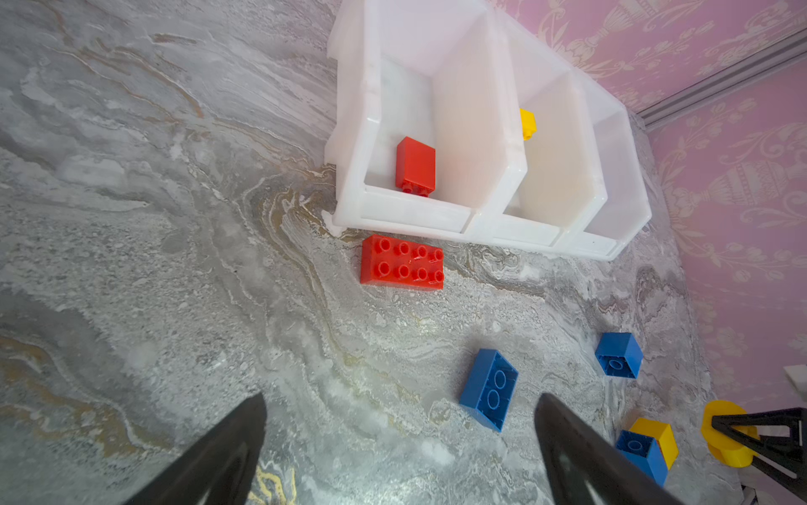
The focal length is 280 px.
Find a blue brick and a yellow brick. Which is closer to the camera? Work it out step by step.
Blue brick: at (486, 397), depth ≈ 22.1 cm
Yellow brick: at (651, 428), depth ≈ 34.5 cm
Depths: 22.1 < 34.5
Closer: blue brick
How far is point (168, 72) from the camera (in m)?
0.175
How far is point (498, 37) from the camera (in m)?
0.232
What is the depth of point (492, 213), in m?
0.226
